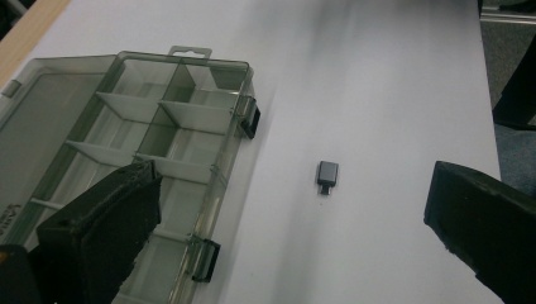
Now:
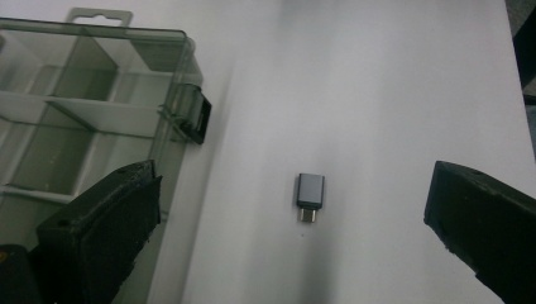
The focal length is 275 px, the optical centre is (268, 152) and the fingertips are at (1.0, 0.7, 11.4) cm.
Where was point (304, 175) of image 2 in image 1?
[324, 162]
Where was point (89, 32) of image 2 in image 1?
[184, 61]
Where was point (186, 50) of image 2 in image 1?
[248, 74]
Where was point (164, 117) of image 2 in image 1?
[234, 116]
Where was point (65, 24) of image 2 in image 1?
[168, 56]
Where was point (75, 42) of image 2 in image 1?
[176, 67]
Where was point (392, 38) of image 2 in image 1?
[393, 70]
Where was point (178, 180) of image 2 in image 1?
[234, 163]
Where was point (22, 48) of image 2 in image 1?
[134, 71]
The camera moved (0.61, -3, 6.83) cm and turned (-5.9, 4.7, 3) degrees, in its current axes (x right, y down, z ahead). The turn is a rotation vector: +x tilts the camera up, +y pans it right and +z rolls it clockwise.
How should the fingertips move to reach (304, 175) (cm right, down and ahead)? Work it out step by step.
Same point in image 1: (324, 162)
Lens distortion: small
Without the rotation = (324, 162) rotated by (5.9, -4.7, -3) degrees = (301, 131)
Shift in y = 131 - 175 = -44 px
Pixels from centre = 131 - 152 = -21 px
Depth = (focal length × move down - pixels from centre × move ahead) / shift = (275 × (-3) - (-21) × 6.83) / (-44) = (-825 - (-143.43)) / (-44) = -681.57 / (-44) = 15.5 cm
Right of the camera = (x - centre x) × depth / focal length = (304 - 268) × 15.5 / 275 = 2.0 cm
Down from the camera = (y - centre y) × depth / focal length = (175 - 152) × 15.5 / 275 = 1.3 cm
Offset = (right, down, depth) - fingertips = (2.0, 1.3, 15.5) - (1.0, 0.7, 11.4) = (1.0, 0.6, 4.1) cm
Between the fingers? no
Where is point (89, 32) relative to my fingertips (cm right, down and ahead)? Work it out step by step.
Same point in image 1: (184, 61)
Lens distortion: small
Without the rotation = (184, 61) rotated by (5.9, -4.7, -3) degrees = (149, 31)
Shift in x = 149 - 89 = 60 px
Pixels from centre = 149 - 268 = -119 px
Depth = (focal length × move right - pixels from centre × move ahead) / shift = (275 × 0.61 - (-119) × 6.83) / 60 = (167.75 - (-812.77)) / 60 = 980.52 / 60 = 16.3 cm
Right of the camera = (x - centre x) × depth / focal length = (89 - 268) × 16.3 / 275 = -10.6 cm
Down from the camera = (y - centre y) × depth / focal length = (32 - 152) × 16.3 / 275 = -7.1 cm
Offset = (right, down, depth) - fingertips = (-10.6, -7.1, 16.3) - (1.0, 0.7, 11.4) = (-11.6, -7.8, 4.9) cm
Between the fingers? no
